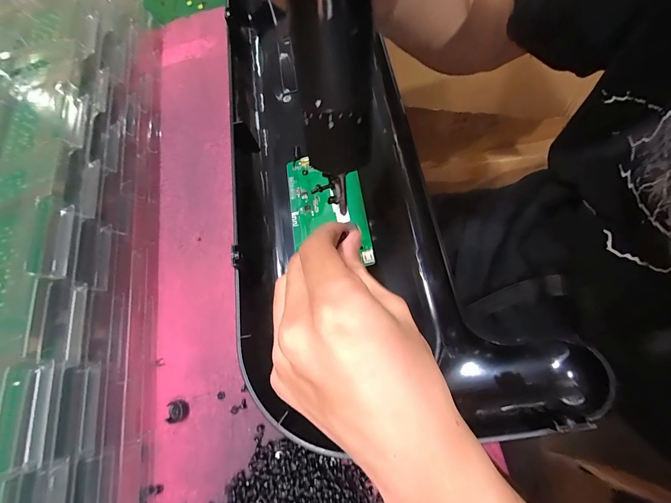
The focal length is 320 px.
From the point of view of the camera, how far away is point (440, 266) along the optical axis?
23.9cm

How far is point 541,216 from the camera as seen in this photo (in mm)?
374

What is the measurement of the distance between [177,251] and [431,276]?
8.40 inches

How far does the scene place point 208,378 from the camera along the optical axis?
0.236 meters

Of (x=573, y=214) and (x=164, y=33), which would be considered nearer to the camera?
(x=573, y=214)

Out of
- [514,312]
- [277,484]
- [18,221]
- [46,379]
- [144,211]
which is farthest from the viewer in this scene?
[514,312]

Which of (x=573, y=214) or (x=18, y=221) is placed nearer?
(x=18, y=221)

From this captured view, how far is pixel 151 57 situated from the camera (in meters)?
0.367

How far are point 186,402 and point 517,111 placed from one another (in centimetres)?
62.5

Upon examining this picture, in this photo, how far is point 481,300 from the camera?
1.279 feet

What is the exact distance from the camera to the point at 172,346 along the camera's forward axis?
9.86 inches

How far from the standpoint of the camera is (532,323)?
0.363 metres

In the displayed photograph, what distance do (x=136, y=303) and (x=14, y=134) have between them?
0.172 metres

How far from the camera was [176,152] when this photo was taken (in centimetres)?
32.3

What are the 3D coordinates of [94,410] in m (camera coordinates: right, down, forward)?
(-0.158, 0.104, 0.210)

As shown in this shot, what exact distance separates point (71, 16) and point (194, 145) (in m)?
0.163

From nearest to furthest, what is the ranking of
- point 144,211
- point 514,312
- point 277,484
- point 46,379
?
point 46,379 < point 277,484 < point 144,211 < point 514,312

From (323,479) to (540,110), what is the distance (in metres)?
0.603

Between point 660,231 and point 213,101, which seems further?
point 213,101

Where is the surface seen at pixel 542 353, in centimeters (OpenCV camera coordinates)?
(12.7, 6.3, 19.7)

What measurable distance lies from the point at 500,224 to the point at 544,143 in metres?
0.615

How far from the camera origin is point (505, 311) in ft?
1.252

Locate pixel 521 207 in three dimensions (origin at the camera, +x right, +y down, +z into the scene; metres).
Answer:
(0.229, -0.054, 0.395)
